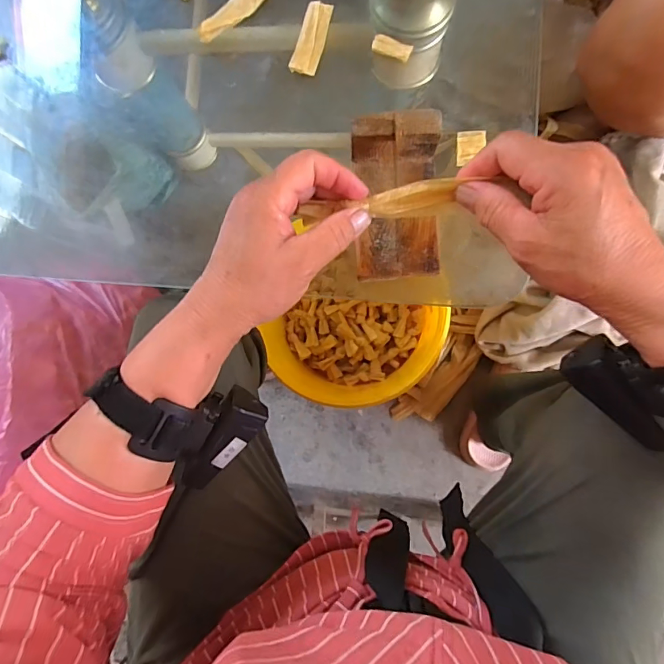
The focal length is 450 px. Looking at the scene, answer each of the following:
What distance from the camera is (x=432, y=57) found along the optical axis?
18.79 inches

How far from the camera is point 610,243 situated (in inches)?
8.70

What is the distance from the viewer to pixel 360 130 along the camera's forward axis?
0.302 m

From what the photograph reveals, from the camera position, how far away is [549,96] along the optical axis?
65.4cm

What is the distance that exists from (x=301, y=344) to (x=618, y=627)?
493mm

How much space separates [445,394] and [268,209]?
0.605 meters

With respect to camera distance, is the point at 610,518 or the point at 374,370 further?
the point at 374,370

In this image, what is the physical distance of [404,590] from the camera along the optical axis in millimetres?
318

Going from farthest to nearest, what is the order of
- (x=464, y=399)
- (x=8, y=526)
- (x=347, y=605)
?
(x=464, y=399)
(x=347, y=605)
(x=8, y=526)

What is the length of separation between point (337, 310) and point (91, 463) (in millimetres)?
480

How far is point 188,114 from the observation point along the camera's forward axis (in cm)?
65.5

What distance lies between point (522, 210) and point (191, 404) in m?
0.219

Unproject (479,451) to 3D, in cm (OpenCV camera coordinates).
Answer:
(23.6, 19.1, 74.2)

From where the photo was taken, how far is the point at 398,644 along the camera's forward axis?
0.266 m

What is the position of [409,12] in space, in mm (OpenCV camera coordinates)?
(70, -292, 400)

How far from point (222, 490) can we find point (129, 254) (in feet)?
1.750

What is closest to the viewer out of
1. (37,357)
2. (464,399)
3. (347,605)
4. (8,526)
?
(8,526)

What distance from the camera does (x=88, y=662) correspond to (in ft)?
0.746

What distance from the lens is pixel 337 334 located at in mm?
705

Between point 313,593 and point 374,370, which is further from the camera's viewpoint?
point 374,370

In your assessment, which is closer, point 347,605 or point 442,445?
point 347,605

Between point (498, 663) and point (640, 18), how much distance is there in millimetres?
523

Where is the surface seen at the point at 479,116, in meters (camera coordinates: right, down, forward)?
(0.239, -0.353, 0.729)
